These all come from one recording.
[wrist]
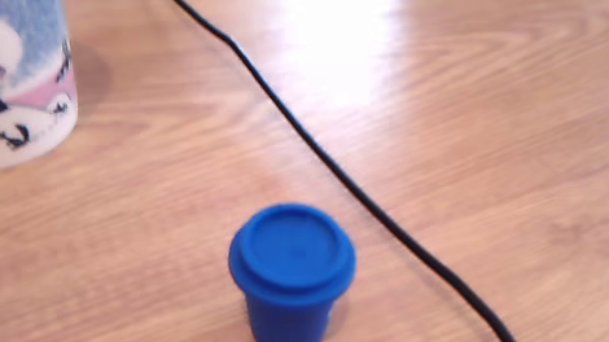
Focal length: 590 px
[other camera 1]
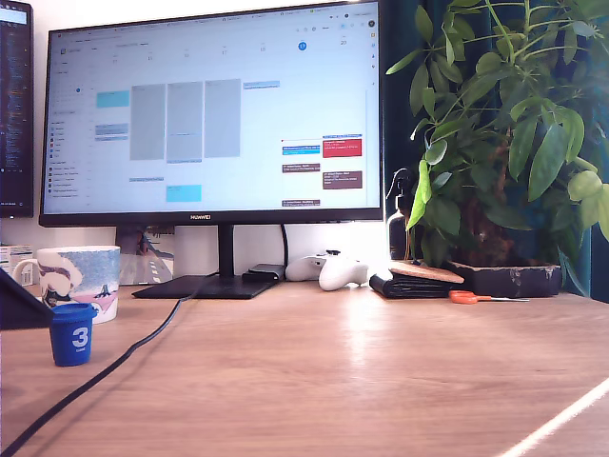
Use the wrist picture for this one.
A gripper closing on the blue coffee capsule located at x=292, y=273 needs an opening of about 3 cm.
